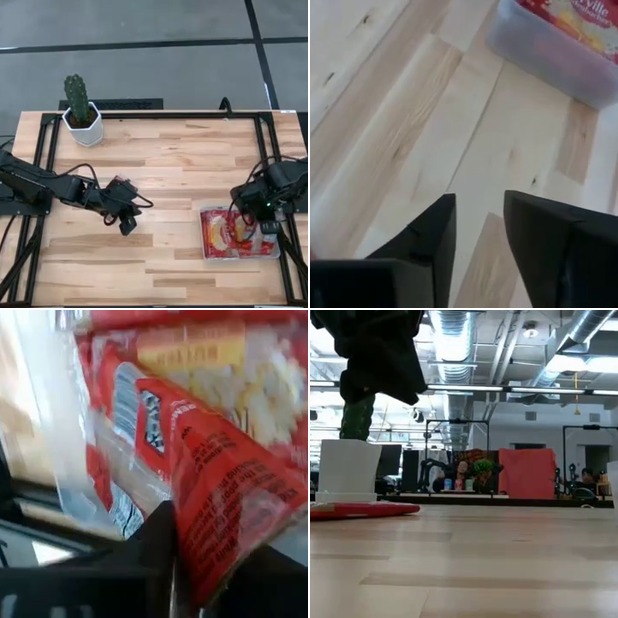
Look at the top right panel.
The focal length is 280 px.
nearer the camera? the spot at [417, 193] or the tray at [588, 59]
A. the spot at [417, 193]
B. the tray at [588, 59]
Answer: A
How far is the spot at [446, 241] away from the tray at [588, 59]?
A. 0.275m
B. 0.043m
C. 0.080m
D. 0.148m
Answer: A
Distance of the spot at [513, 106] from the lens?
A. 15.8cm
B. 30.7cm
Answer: B
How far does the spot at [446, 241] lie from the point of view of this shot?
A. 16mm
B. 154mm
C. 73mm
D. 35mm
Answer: C
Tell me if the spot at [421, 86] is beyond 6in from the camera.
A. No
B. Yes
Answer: B
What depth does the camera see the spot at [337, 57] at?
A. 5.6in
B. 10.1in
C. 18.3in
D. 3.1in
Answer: B
